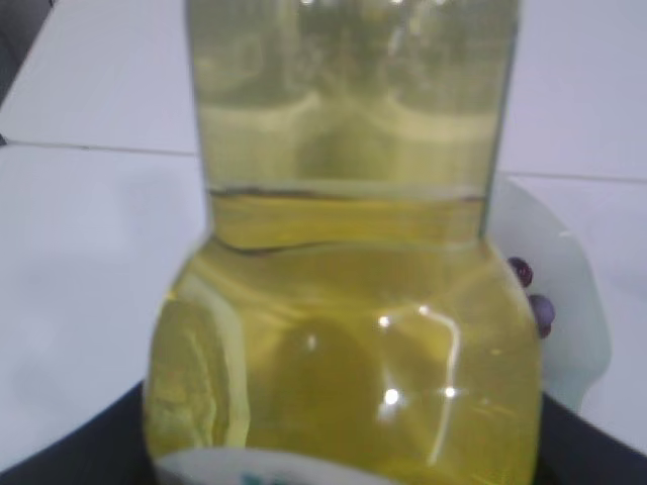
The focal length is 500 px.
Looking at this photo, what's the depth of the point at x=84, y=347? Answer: 34.4 cm
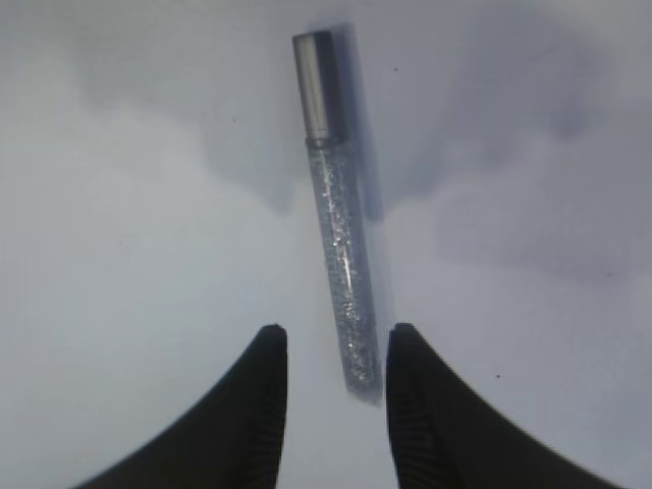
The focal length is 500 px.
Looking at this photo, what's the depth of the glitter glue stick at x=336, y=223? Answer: 16.4 cm
